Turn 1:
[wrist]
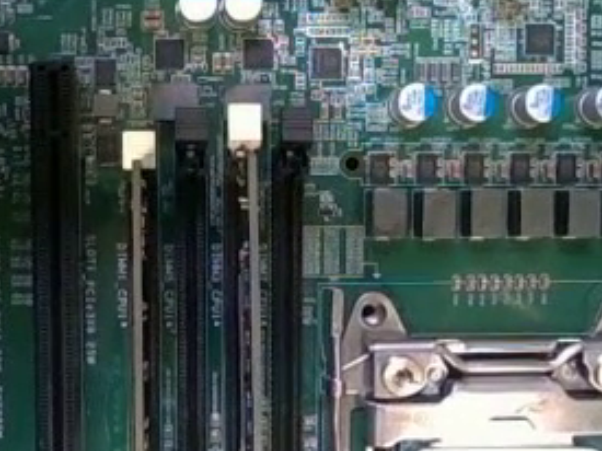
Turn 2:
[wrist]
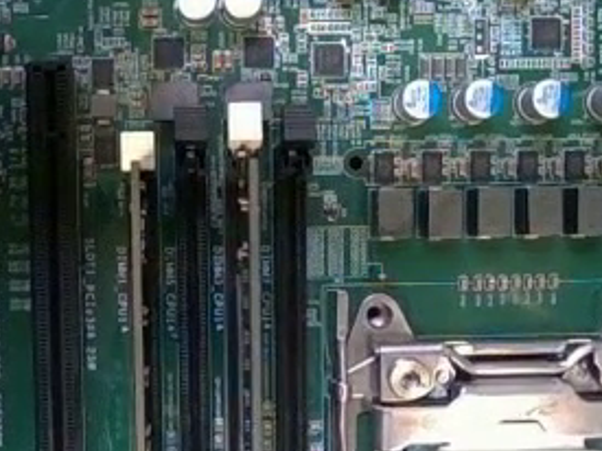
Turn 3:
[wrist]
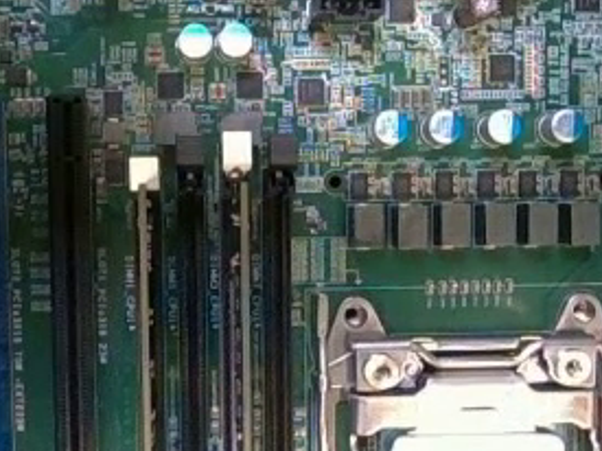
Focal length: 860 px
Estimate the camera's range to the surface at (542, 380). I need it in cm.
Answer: 21.5
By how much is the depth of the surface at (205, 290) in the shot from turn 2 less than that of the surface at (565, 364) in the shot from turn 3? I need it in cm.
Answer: 3.7
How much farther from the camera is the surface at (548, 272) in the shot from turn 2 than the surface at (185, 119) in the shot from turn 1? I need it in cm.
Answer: 2.8
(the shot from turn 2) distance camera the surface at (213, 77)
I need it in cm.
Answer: 18.1
